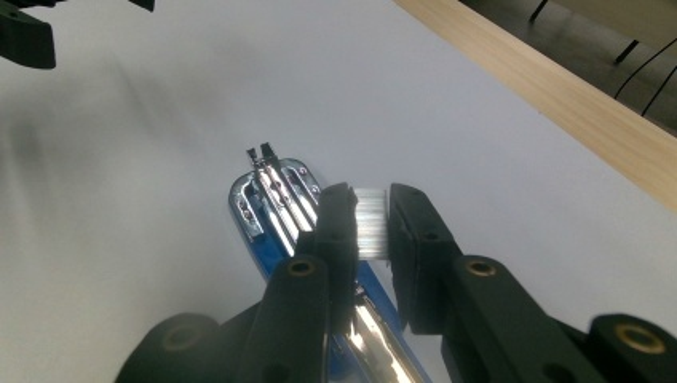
Q1. please estimate depth for the point at [179, 94]
Give it in cm. No need to be exact.
A1. 30

Q2. please estimate depth for the blue stapler at [275, 208]
Give it in cm. No need to be exact.
A2. 20

Q3. please estimate depth for the point at [55, 169]
Give it in cm. No need to be exact.
A3. 25

Q4. please estimate depth for the point at [455, 268]
Give it in cm. No need to be exact.
A4. 7

Q5. please estimate depth for the point at [363, 225]
Give it in cm. No need to be exact.
A5. 9

Q6. please estimate depth for the point at [385, 364]
Give it in cm. No need to be exact.
A6. 15

